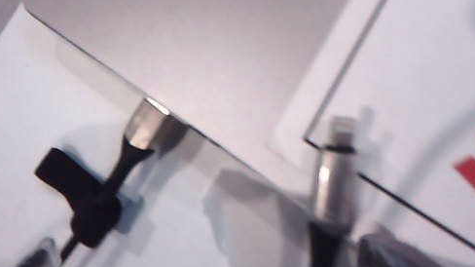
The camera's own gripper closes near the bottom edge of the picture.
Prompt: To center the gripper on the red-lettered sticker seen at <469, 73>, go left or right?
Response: Right

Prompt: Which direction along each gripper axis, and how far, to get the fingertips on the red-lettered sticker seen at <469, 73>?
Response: Right: 2.4in; up: 1.2in; forward: 1.1in

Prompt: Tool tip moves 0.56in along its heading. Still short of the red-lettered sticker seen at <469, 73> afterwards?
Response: Yes

